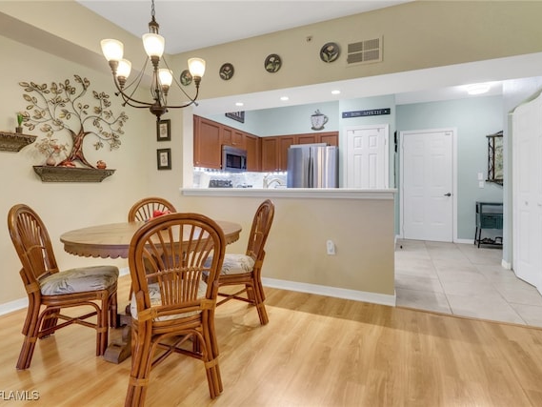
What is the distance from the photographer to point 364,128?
16.5ft

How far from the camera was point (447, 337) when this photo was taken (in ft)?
6.67

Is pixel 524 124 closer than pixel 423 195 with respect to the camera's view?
Yes

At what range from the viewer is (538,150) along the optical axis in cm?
285

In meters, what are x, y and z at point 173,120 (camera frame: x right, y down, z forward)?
(-1.24, -1.06, 3.70)

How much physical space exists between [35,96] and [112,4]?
44.0 inches

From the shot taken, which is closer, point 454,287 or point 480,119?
point 454,287

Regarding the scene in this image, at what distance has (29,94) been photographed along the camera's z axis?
2.67 metres

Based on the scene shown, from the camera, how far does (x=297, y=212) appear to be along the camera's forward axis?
3048 mm

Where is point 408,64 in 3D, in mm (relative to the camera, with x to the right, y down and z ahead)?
(1259, -1273, 2583)

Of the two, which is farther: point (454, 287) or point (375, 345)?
point (454, 287)

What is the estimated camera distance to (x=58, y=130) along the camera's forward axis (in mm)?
2914

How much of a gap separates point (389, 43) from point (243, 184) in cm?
400

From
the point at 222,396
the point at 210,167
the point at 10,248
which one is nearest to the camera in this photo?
the point at 222,396

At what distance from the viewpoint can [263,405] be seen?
1427mm

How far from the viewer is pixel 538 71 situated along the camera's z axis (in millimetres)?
2534

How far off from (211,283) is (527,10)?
3.14m

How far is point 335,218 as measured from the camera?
2857mm

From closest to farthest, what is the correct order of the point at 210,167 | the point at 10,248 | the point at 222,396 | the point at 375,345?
the point at 222,396 → the point at 375,345 → the point at 10,248 → the point at 210,167

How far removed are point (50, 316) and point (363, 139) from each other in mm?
4777

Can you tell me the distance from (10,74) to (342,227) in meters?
3.29

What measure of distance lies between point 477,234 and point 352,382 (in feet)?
16.5

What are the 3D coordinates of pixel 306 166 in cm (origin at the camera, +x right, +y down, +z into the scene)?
(64, -67, 515)
